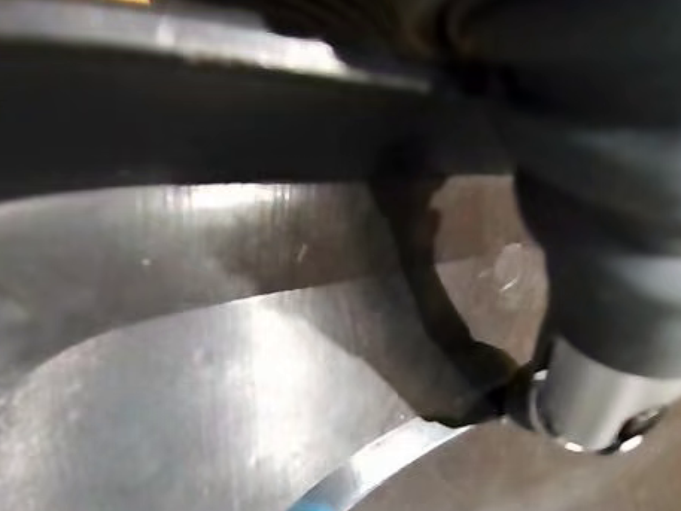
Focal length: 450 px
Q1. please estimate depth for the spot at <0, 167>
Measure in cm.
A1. 6.9 cm, roughly.

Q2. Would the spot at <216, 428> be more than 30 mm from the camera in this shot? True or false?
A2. True

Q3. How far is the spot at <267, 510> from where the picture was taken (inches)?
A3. 3.5 in from the camera.

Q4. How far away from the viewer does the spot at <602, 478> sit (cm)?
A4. Close to 12.3 cm.

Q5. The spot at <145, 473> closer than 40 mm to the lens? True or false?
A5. False

